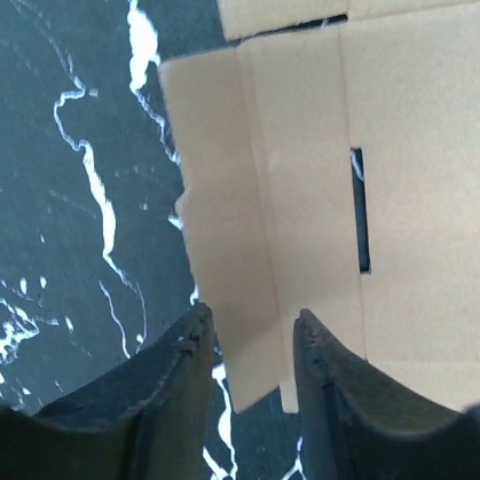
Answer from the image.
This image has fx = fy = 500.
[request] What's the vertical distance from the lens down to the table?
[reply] 18.4 cm
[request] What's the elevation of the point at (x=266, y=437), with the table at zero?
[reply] 0.0 cm
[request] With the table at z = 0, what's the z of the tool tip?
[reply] 5.7 cm
